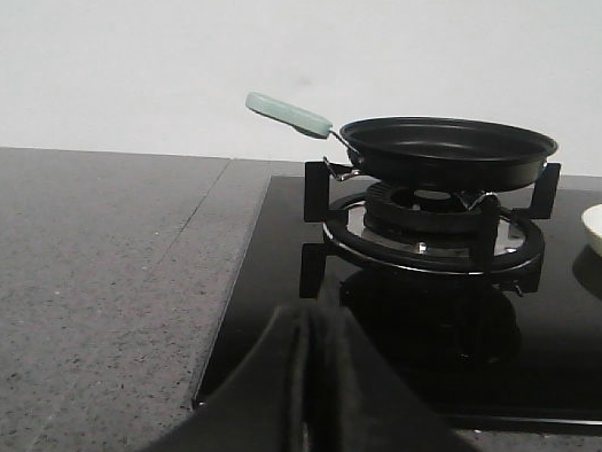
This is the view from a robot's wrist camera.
Measured from the camera, the farther of the spot at pixel column 79, row 52 and the spot at pixel column 346, row 399 is the spot at pixel column 79, row 52.
Measured from the camera, the farther of the grey speckled tabletop at column 77, row 313 and the spot at pixel column 120, row 408 is the grey speckled tabletop at column 77, row 313.
Measured from the camera, the farther of the spot at pixel column 131, row 235 and the spot at pixel column 255, row 450 is the spot at pixel column 131, row 235.
The depth of the spot at pixel column 372, row 281 is 386 mm.
Seen from the camera, the spot at pixel column 94, row 297 lies at a depth of 360 mm.
From the spot at pixel column 255, row 450 to the grey speckled tabletop at column 77, row 313 it is 302 mm.
